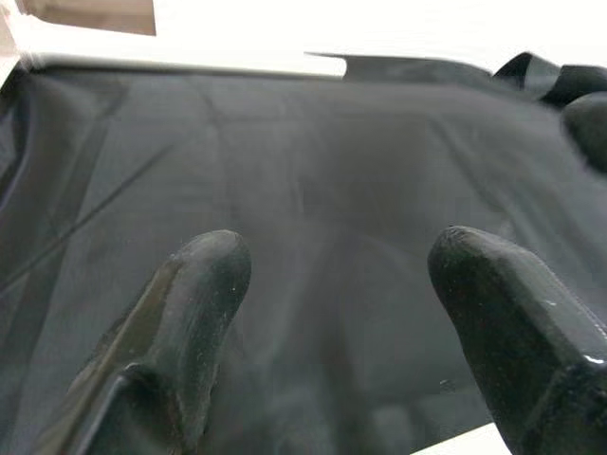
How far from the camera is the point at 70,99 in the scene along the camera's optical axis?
1.154ft

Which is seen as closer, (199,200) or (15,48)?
(199,200)

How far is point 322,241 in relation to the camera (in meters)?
0.244

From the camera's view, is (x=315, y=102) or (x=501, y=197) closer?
(x=501, y=197)

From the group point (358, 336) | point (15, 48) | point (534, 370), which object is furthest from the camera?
point (15, 48)

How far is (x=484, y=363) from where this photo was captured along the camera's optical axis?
0.075 m

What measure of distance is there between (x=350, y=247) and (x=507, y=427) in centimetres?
17.6

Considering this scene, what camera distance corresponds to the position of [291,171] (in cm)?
31.4

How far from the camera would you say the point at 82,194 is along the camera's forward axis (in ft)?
0.797

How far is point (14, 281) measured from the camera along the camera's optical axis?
18.3 centimetres

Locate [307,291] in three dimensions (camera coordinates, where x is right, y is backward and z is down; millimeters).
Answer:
(-1, -207, 35)

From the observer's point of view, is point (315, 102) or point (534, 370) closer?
point (534, 370)

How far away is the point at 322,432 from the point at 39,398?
0.108m

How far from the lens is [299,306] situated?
0.197m

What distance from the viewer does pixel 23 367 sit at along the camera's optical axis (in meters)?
0.152

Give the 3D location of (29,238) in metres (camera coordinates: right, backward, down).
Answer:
(-0.149, -0.204, 0.007)

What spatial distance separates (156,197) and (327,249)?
0.119 meters

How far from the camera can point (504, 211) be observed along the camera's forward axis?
320mm

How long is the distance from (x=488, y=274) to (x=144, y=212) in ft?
0.709

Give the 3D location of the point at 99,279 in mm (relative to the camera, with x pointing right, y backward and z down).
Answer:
(-106, -193, 27)

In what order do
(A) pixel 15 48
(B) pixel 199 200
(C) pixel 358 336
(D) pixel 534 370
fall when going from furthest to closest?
1. (A) pixel 15 48
2. (B) pixel 199 200
3. (C) pixel 358 336
4. (D) pixel 534 370

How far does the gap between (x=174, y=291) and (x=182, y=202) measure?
0.200 metres

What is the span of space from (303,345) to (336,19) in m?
0.603
